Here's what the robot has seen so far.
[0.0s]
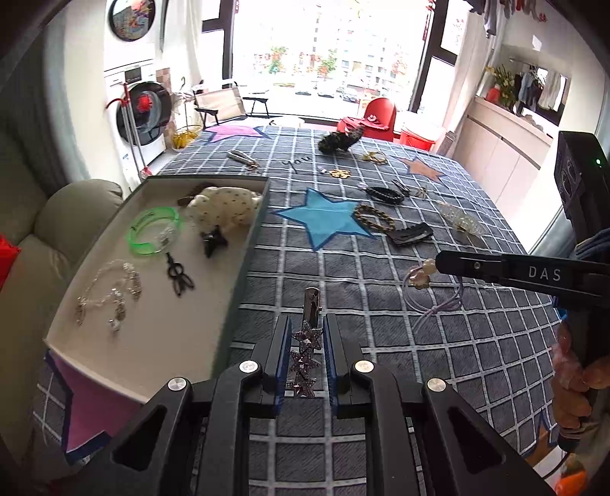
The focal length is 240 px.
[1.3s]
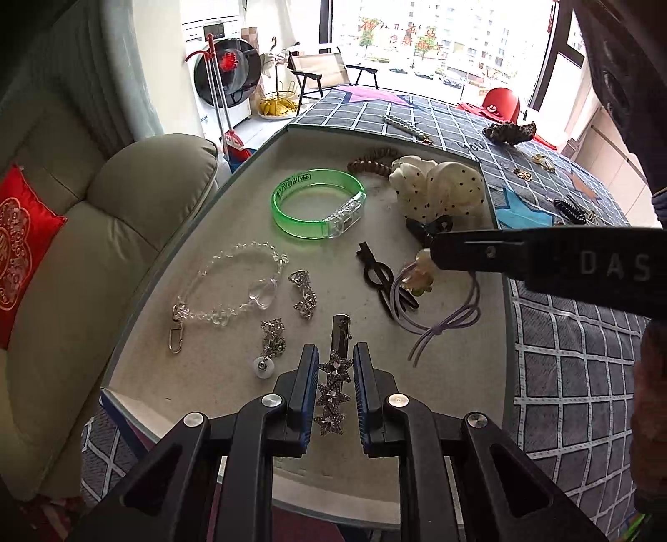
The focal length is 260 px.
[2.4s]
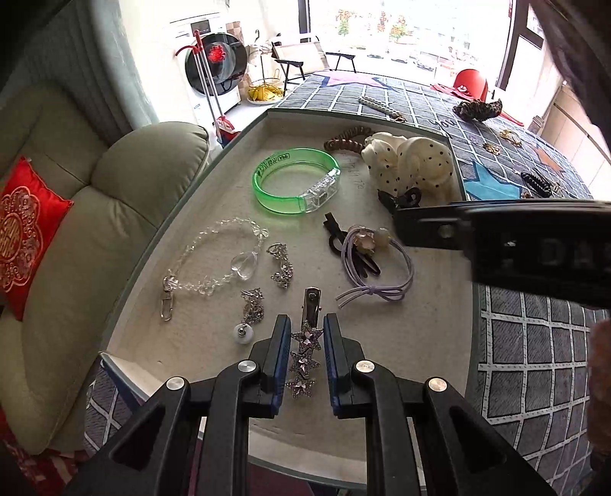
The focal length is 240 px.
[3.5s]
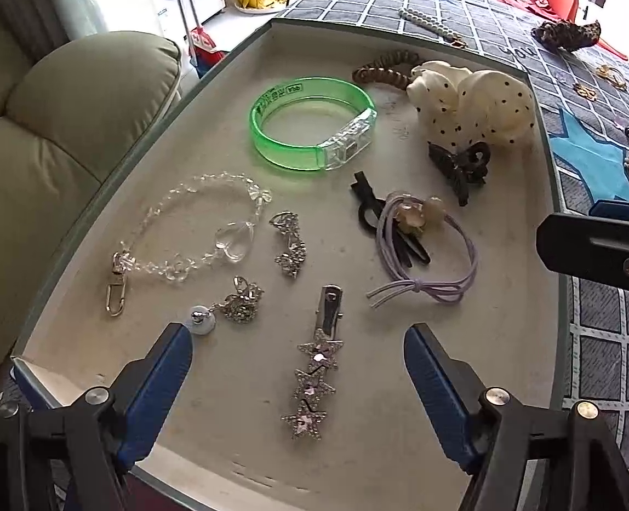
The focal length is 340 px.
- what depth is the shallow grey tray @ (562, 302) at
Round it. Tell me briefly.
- It's 0.11 m away.
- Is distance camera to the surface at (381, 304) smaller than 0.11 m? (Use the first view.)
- Nope
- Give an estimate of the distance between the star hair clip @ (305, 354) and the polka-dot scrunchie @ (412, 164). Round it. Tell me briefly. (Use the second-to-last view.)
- 0.16 m
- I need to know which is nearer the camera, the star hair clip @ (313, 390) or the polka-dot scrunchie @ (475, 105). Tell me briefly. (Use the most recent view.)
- The star hair clip is closer to the camera.
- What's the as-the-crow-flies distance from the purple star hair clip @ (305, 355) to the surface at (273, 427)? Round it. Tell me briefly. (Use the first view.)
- Looks like 0.08 m.
